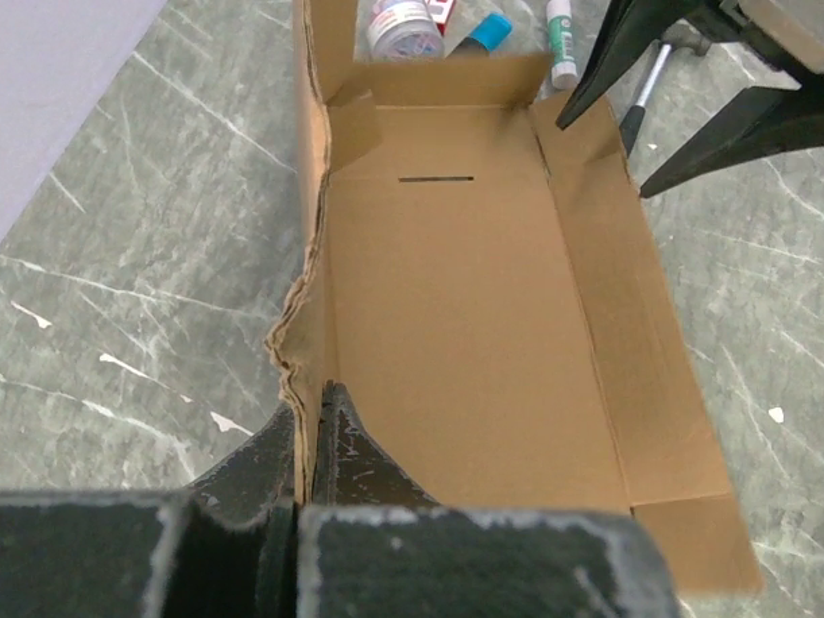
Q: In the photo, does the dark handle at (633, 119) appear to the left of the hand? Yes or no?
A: no
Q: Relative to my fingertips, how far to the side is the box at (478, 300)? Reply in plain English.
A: Roughly 9.8 cm right for the box at (478, 300).
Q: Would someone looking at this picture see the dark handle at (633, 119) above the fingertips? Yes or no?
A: Yes.
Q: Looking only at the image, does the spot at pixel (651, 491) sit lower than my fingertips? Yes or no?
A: Yes.
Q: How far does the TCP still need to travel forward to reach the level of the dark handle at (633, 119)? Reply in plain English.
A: The dark handle at (633, 119) is 33.5 cm ahead.
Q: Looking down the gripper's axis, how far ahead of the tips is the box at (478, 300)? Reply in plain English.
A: Estimated 19.9 cm.
